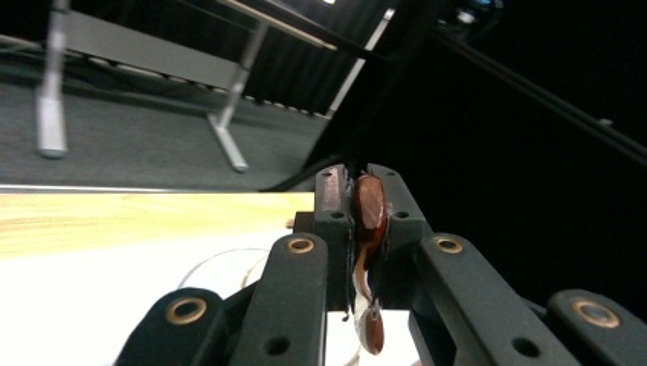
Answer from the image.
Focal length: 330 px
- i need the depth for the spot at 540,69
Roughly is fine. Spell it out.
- one hundred eleven centimetres
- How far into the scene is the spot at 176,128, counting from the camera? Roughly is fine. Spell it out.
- one hundred sixty-nine centimetres
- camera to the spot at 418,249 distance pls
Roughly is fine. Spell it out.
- seven centimetres
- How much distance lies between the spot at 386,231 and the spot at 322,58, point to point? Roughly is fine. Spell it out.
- two hundred fifty-five centimetres
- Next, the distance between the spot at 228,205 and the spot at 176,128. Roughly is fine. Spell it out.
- one hundred forty centimetres
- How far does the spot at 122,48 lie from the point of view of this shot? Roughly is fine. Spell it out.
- one hundred forty-one centimetres
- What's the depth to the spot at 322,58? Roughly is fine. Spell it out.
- two hundred forty-five centimetres
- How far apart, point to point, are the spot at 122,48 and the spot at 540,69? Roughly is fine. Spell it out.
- one hundred sixty-three centimetres
